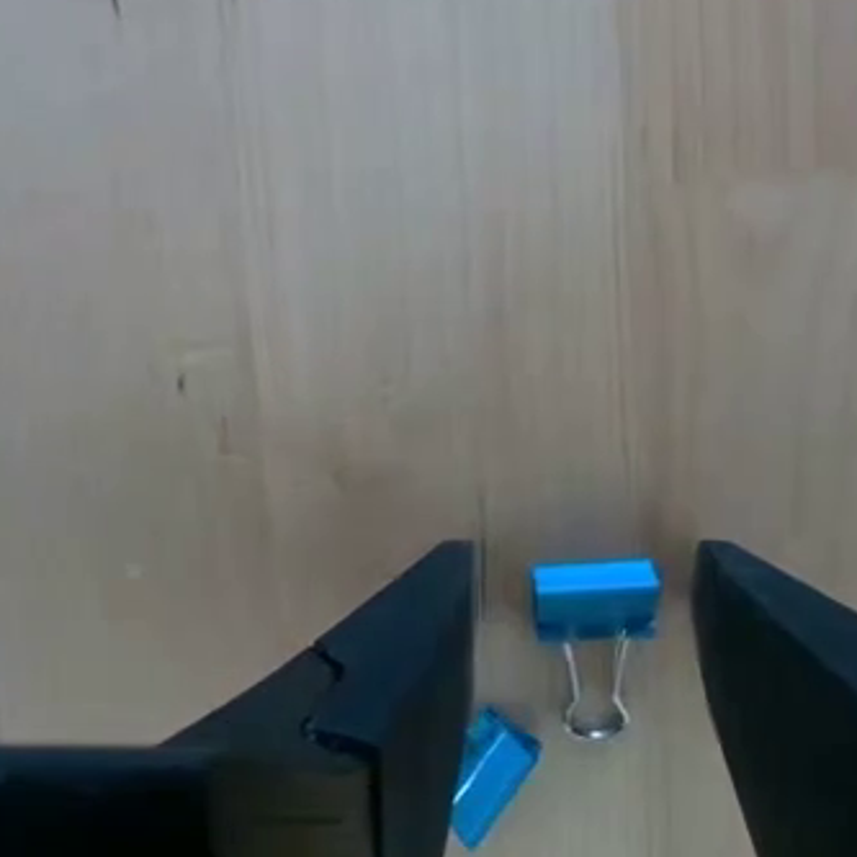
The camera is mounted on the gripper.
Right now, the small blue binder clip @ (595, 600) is 0.7 cm from the gripper tips.
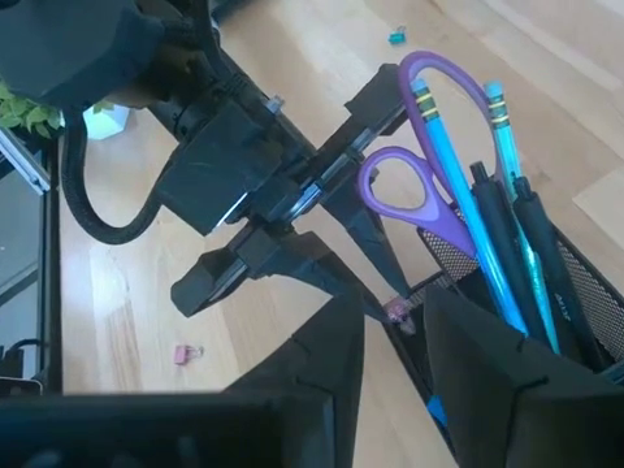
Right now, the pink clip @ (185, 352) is 31.1 cm from the gripper tips.
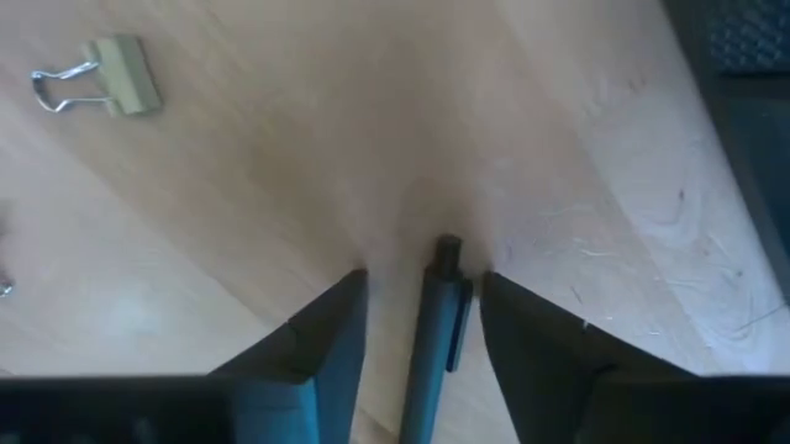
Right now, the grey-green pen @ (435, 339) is 1.6 cm from the gripper tips.
